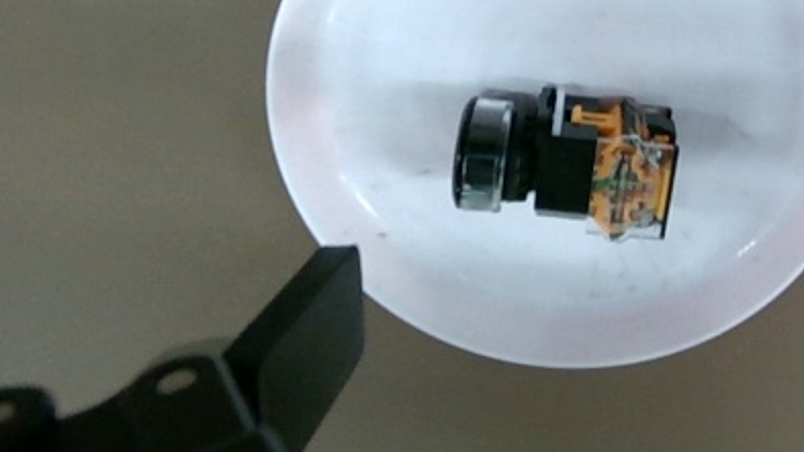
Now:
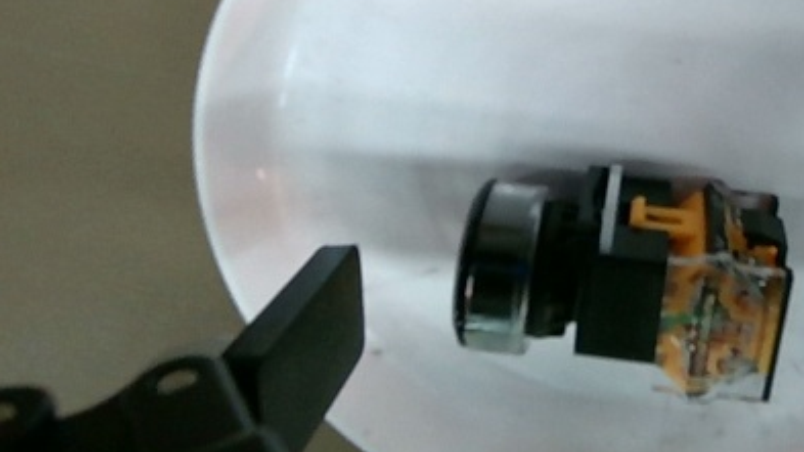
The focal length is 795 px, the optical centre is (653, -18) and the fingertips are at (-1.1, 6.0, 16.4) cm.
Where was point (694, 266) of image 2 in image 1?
[614, 144]
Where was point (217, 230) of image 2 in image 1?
[278, 135]
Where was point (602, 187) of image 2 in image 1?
[553, 99]
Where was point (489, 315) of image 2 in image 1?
[478, 184]
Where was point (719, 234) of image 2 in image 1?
[631, 126]
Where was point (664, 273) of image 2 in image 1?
[595, 149]
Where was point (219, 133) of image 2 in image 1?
[281, 70]
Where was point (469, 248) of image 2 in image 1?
[463, 139]
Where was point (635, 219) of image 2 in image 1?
[575, 119]
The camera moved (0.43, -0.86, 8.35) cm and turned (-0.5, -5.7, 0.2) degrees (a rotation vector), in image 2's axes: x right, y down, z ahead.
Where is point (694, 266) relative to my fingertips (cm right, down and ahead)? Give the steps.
Match in image 1: (614, 144)
Lens distortion: small
Corrected for the turn = (614, 144) rotated by (0.5, 5.7, -0.2) degrees = (694, 137)
Parallax in y = 137 - 266 = -129 px
Pixels from centre = 137 - (-18) = 155 px
Depth = (focal length * move down - pixels from centre * move ahead) / parallax = (795 * (-0.86) - 155 * 8.35) / (-129) = (-683.7 - 1294.25) / (-129) = -1977.95 / (-129) = 15.3 cm
Right of the camera = (x - centre x) * depth / focal length = (694 - 653) * 15.3 / 795 = 0.8 cm
Down from the camera = (y - centre y) * depth / focal length = (266 - (-18)) * 15.3 / 795 = 5.5 cm
From the fingertips = (right, down, depth) - fingertips = (0.8, 5.5, 15.3) - (-1.1, 6.0, 16.4) = (1.9, -0.5, -1.1) cm
Between the fingers? yes
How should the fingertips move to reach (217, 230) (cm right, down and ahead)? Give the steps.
Match in image 1: (278, 135)
Lens distortion: small
Corrected for the turn = (278, 135) rotated by (0.5, 5.7, -0.2) degrees = (372, 123)
Parallax in x = 372 - 217 = 155 px
Pixels from centre = 372 - 653 = -281 px
Depth = (focal length * move right - pixels from centre * move ahead) / parallax = (795 * 0.43 - (-281) * 8.35) / 155 = (341.85 - (-2346.35)) / 155 = 2688.2 / 155 = 17.3 cm
Right of the camera ~ -9.6 cm
Down from the camera ~ 5.5 cm
From the fingertips = (right, down, depth) - fingertips = (-9.6, 5.5, 17.3) - (-1.1, 6.0, 16.4) = (-8.5, -0.5, 0.9) cm
Between the fingers? no
